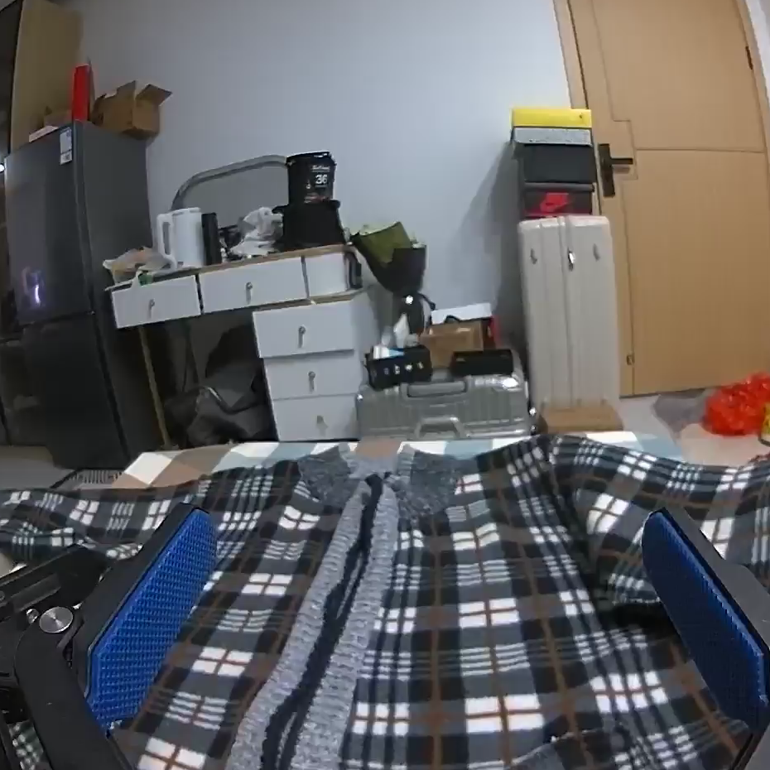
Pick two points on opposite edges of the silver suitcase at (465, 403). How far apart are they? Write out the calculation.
Real size: about 42.0 cm
Endpoints: (357, 409), (526, 401)
Size in pixels = sqrt((526 - 357)^2 + (409 - 401)^2) = 169 px
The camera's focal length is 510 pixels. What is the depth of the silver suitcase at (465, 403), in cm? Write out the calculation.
Distance from the camera = focal length * real size / size in pixels = 510 * 42.0 / 169 = 126.7 cm
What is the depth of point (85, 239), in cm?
140.6
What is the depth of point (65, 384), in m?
1.512
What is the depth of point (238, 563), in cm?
38.8
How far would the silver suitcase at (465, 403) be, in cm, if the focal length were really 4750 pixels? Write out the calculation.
Distance from the camera = focal length * real size / size in pixels = 4750 * 42.0 / 169 = 1180.5 cm
